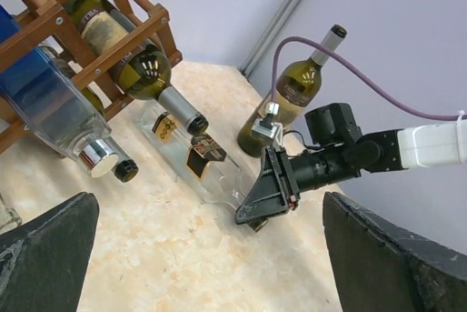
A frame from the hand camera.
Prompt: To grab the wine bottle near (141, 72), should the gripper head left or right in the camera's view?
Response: left

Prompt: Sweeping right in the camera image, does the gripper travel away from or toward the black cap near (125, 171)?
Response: away from

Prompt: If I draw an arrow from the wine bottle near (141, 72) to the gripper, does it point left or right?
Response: right

